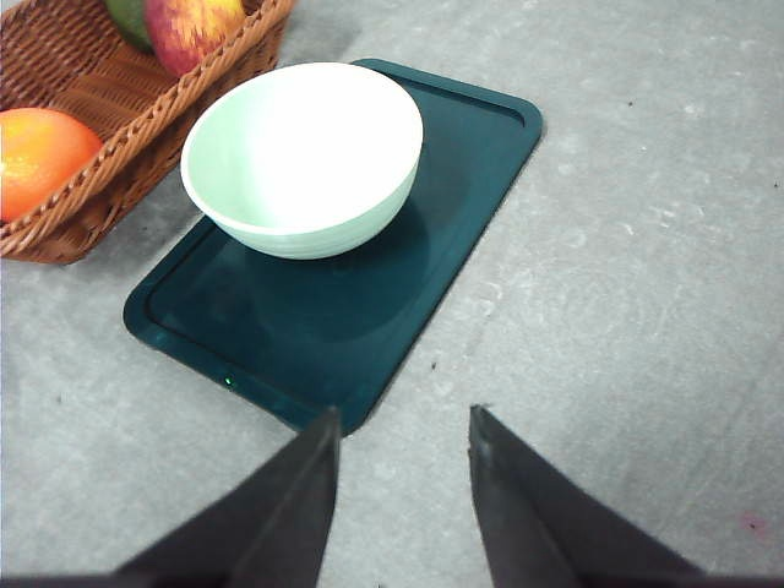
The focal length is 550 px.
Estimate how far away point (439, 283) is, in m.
0.31
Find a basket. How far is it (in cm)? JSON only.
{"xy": [69, 61], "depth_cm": 43.2}
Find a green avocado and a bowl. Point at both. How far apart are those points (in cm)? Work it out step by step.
Green avocado: pixel (126, 21), depth ≈ 42.0 cm
Bowl: pixel (300, 162), depth ≈ 35.9 cm
Offset in the image plane ≈ 18.7 cm
Depth offset = 42.0 - 35.9 = 6.1 cm
Total distance = sqrt(offset in the image plane^2 + depth offset^2) = sqrt(18.7^2 + 6.1^2) = 19.7 cm
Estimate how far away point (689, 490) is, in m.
0.25
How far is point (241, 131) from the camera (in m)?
0.34
